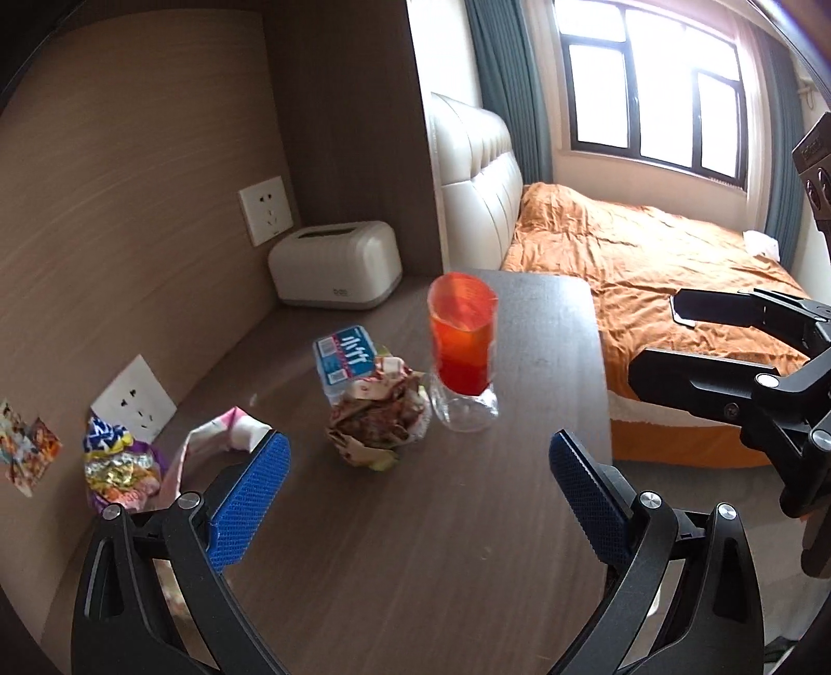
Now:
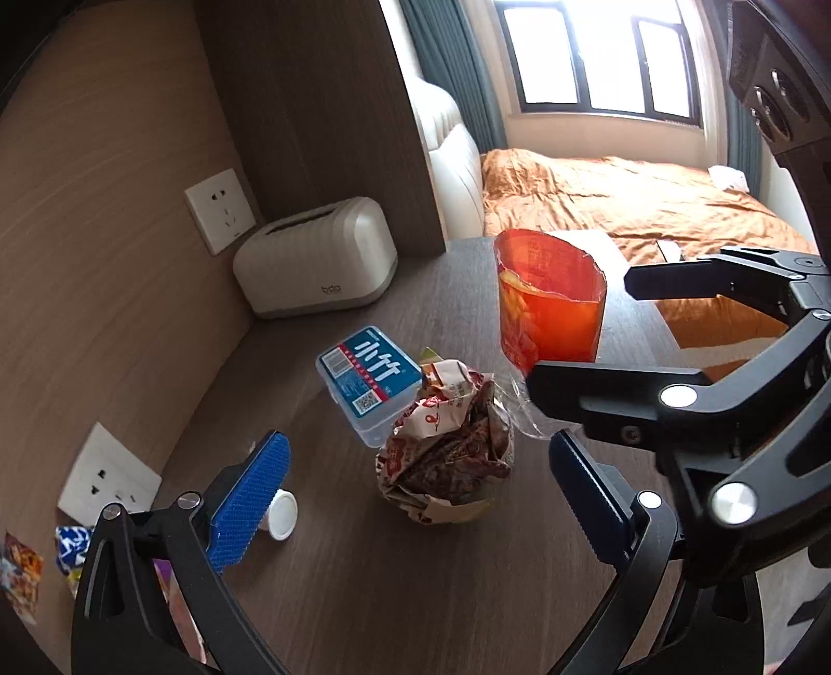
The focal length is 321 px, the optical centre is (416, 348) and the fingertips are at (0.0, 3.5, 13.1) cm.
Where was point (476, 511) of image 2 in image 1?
[381, 458]
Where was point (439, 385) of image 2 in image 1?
[380, 371]
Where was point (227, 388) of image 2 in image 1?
[245, 351]
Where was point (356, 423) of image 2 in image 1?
[326, 389]
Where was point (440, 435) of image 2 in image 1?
[368, 400]
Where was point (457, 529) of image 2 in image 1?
[373, 475]
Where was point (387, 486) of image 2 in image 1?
[330, 428]
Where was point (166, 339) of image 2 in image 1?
[205, 305]
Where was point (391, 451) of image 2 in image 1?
[338, 406]
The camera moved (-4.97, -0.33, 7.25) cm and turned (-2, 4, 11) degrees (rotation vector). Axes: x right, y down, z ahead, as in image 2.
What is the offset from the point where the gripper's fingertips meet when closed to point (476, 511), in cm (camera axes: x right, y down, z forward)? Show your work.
Match in image 1: (381, 458)
Lens distortion: too large to triangulate
Estimated depth ≈ 12.9 cm
Right of the camera ≈ 2.7 cm
Down from the camera ≈ 7.4 cm
From the fingertips = (right, down, depth) - fingertips = (2.7, 7.4, 12.9) - (0.0, 3.5, 13.1) = (2.7, 3.9, -0.2) cm
Would the fingertips close on that exact spot? no
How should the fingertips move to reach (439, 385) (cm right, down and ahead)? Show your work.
Match in image 1: (380, 371)
Lens distortion: small
With the camera's turn undone = (380, 371) rotated by (2, -4, -11) degrees = (361, 369)
Shift in x = 361 - 439 = -78 px
Pixels from centre = 361 - 416 = -55 px
Depth = (focal length · move right - pixels from centre · move ahead) / shift = (321 · (-4.97) - (-55) · 7.25) / (-78) = (-1595.37 - (-398.75)) / (-78) = -1196.62 / (-78) = 15.3 cm
Right of the camera = (x - centre x) · depth / focal length = (439 - 416) · 15.3 / 321 = 1.1 cm
Down from the camera = (y - centre y) · depth / focal length = (385 - 348) · 15.3 / 321 = 1.8 cm
From the fingertips = (right, down, depth) - fingertips = (1.1, 1.8, 15.3) - (0.0, 3.5, 13.1) = (1.1, -1.7, 2.2) cm
Would the fingertips close on that exact spot? no
